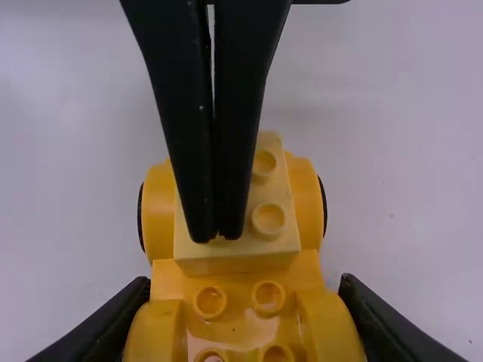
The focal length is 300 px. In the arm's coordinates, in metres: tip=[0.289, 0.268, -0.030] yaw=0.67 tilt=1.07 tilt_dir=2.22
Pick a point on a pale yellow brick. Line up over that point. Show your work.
Pale yellow brick: at (256, 245)
Spot straight below the gripper: (244, 292)
Error right in the image ≈ 0.003 m
Error up in the image ≈ 0.005 m
Image right, in the arm's axes = (cos(yaw), sin(yaw)) = (cos(0.67), sin(0.67)) = (0.784, 0.621)
Image up, in the arm's axes = (-sin(yaw), cos(yaw)) = (-0.621, 0.784)
Move = error right × image right + error up × image up = 0.003 × (0.784, 0.621) + 0.005 × (-0.621, 0.784) = (-0.001, 0.006) m
New position = tip + move = (0.289, 0.268) + (-0.001, 0.006) = (0.288, 0.274) m
Distance to move = √((-0.001)² + 0.006²) = 0.006 m
Lined up already (within 0.02 m)? 0.006 < 0.02, so yes
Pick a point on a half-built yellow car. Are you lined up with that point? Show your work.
Half-built yellow car: at (235, 332)
Spot straight below the gripper: (244, 292)
Error right in the image ≈ -0.003 m
Error up in the image ≈ -0.013 m
Image right, in the arm's axes = (cos(yaw), sin(yaw)) = (cos(0.67), sin(0.67)) = (0.784, 0.621)
Image up, in the arm's axes = (-sin(yaw), cos(yaw)) = (-0.621, 0.784)
Move = error right × image right + error up × image up = -0.003 × (0.784, 0.621) + (-0.013) × (-0.621, 0.784) = (0.006, -0.012) m
New position = tip + move = (0.289, 0.268) + (0.006, -0.012) = (0.295, 0.256) m
Distance to move = √(0.006² + (-0.012)²) = 0.013 m
Lined up (within 0.02 m)? 0.013 < 0.02, so yes
